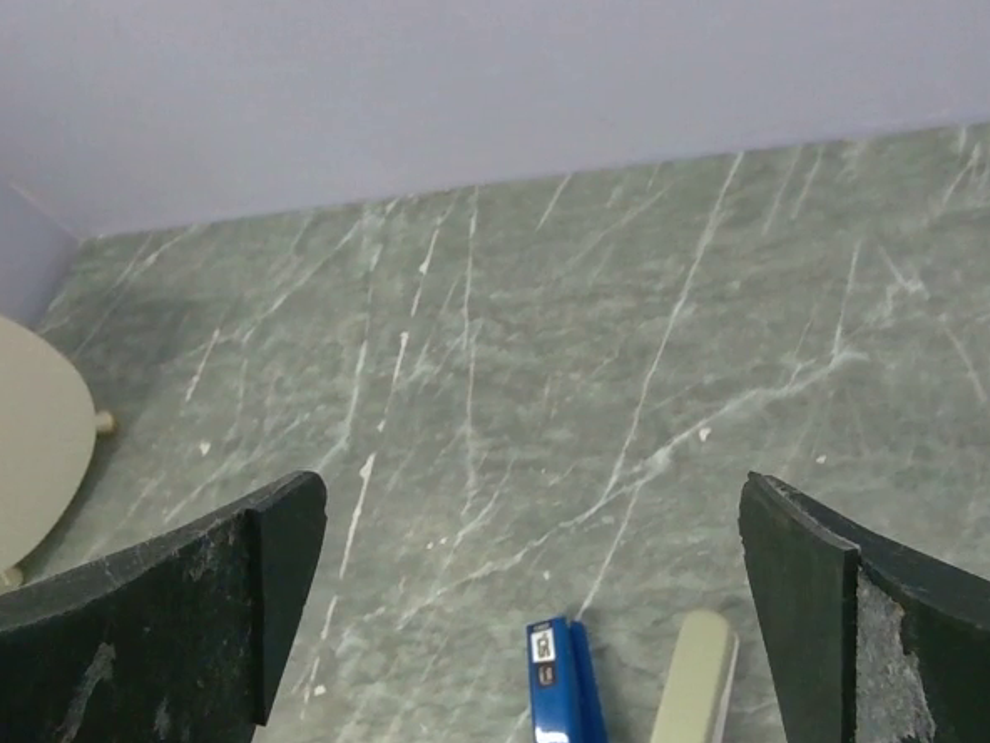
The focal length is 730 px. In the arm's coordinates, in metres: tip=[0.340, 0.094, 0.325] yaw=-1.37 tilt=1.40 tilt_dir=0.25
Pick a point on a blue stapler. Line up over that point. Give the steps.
Blue stapler: pixel (562, 715)
Spot straight below the gripper: (720, 687)
Offset right in the image: about -0.085 m
Offset up in the image: about -0.011 m
Image right, in the arm's axes = (cos(yaw), sin(yaw)) = (cos(-1.37), sin(-1.37)) = (0.199, -0.980)
Image up, in the arm's axes = (-sin(yaw), cos(yaw)) = (0.980, 0.199)
Move = offset right * image right + offset up * image up = -0.085 * (0.199, -0.980) + (-0.011) * (0.980, 0.199) = (-0.028, 0.081) m
New position = tip + move = (0.340, 0.094) + (-0.028, 0.081) = (0.312, 0.175) m
Distance to move = sqrt((-0.028)^2 + 0.081^2) = 0.086 m
Lined up to begin with (within 0.02 m)? 0.086 >= 0.02, so no
